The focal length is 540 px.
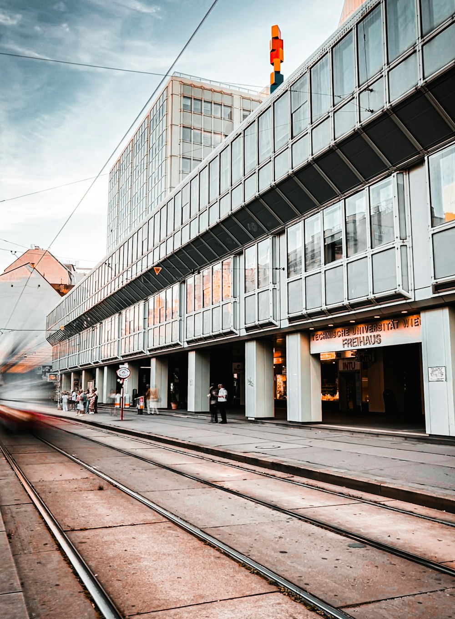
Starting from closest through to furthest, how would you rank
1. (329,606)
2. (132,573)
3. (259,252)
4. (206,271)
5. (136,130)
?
(329,606), (132,573), (259,252), (206,271), (136,130)

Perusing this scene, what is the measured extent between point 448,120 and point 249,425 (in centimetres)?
1373

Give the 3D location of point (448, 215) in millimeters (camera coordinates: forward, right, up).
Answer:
(14195, 5773, 2456)

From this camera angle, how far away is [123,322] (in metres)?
45.8

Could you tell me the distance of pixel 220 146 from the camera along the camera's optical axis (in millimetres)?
26734

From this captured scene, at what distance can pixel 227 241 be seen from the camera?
86.3 ft

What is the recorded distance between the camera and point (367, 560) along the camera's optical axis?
5391mm

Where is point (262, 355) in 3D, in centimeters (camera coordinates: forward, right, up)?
(2447, 159, -209)

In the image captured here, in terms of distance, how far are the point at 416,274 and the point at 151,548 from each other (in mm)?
11810

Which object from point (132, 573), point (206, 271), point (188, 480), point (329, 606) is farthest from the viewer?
point (206, 271)

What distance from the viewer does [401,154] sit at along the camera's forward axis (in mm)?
15547

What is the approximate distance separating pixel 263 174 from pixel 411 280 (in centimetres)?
881

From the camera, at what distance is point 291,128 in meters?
19.9

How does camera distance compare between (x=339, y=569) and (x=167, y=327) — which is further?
(x=167, y=327)

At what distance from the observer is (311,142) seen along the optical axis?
18469 mm

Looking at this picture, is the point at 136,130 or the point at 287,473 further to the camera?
the point at 136,130

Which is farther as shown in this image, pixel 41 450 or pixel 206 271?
pixel 206 271

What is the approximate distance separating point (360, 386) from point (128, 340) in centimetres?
2042

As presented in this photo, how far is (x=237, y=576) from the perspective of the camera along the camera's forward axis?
16.0 ft

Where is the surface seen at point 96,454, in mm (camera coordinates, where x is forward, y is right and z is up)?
(14148, -3400, -3761)

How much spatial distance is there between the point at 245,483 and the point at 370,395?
20.4m

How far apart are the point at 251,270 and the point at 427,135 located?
11.3 metres

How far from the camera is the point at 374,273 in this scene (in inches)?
647
